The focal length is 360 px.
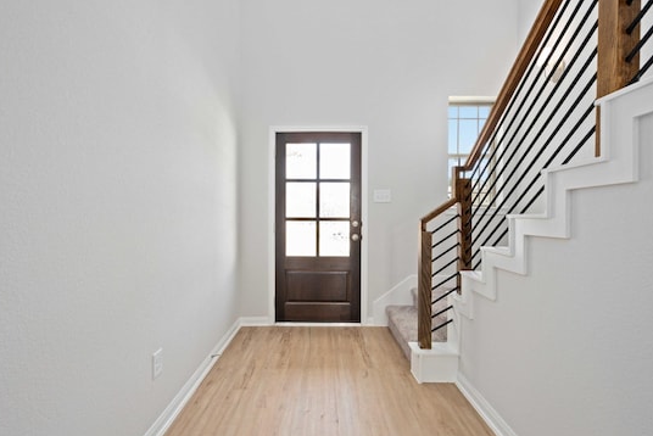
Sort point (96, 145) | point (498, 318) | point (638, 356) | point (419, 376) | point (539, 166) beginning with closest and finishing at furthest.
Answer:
point (638, 356), point (96, 145), point (498, 318), point (419, 376), point (539, 166)

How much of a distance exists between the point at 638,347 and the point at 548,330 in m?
0.41

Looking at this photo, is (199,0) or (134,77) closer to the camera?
(134,77)

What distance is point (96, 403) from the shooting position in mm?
1268

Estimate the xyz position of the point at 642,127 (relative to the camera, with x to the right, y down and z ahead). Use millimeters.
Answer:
(899, -258, 1047)

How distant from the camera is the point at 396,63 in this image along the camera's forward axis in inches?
140

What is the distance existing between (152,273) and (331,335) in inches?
77.8

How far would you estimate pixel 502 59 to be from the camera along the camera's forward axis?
142 inches

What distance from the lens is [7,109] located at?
0.92 metres

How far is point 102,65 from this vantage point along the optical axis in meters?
1.32

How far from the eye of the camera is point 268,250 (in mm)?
3581

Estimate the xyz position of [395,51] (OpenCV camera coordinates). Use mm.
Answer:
(671, -1628, 3560)

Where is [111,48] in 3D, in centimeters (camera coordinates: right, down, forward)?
(-82, -65, 137)

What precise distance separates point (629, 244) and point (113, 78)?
1.85 metres

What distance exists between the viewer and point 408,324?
2.97 m

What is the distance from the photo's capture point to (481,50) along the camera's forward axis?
3.58 metres

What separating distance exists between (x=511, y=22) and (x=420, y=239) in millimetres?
2666

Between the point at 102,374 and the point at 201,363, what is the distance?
1149mm

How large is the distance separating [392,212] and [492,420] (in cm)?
206

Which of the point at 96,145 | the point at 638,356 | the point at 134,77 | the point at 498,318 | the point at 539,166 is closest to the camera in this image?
the point at 638,356

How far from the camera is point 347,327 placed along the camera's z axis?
11.6ft

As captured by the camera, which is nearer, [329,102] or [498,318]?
[498,318]

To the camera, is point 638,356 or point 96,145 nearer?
point 638,356
